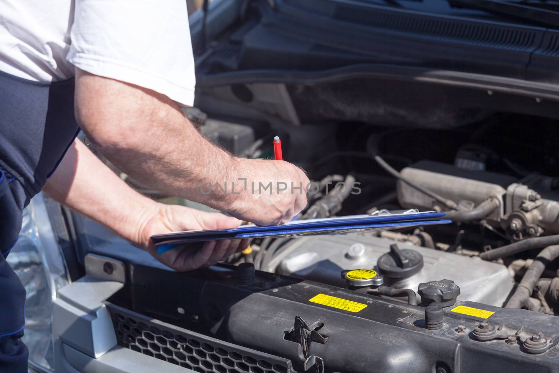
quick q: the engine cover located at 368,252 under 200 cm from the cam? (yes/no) Yes
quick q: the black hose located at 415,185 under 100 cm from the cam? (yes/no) No
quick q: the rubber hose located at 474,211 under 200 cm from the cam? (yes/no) Yes
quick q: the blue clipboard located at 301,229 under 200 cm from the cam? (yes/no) Yes
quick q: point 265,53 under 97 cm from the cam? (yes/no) No
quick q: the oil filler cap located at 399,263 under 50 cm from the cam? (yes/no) No
